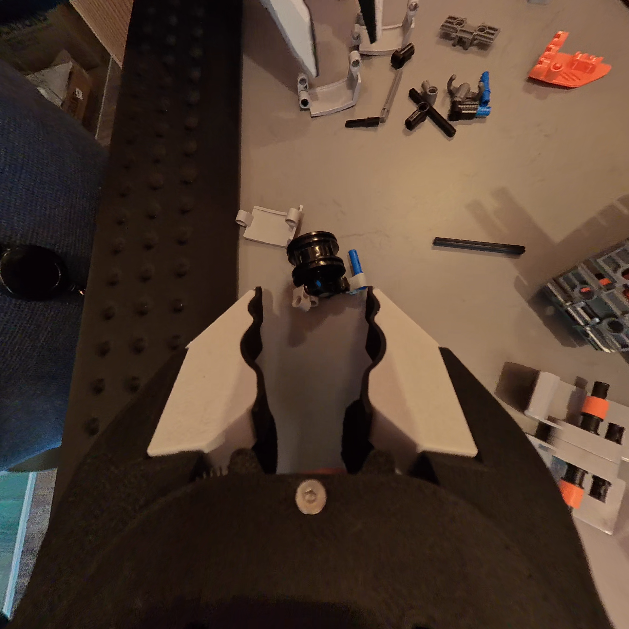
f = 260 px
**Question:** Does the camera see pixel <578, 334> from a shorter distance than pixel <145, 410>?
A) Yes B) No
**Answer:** B

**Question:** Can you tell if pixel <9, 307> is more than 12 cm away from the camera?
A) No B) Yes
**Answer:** B

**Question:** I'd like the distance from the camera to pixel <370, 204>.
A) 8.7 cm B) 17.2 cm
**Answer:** B

